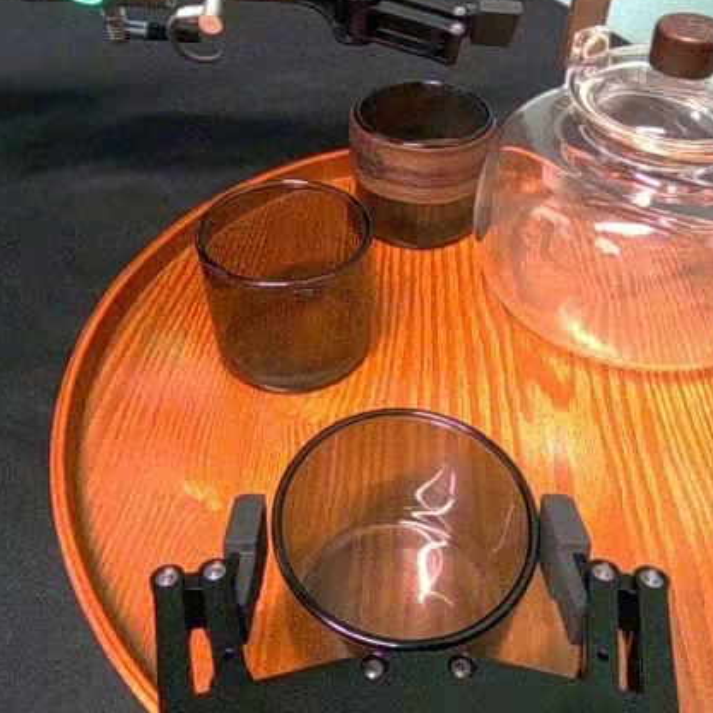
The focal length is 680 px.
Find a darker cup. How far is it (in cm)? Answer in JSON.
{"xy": [423, 164], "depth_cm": 30.5}
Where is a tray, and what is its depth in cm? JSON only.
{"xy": [684, 459], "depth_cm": 24.7}
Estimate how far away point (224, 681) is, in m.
0.134
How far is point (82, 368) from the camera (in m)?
0.270
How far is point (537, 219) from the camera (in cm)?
26.6
